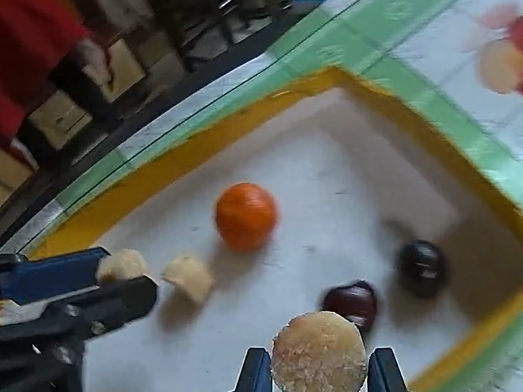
the small orange at x=245, y=212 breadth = 34 mm.
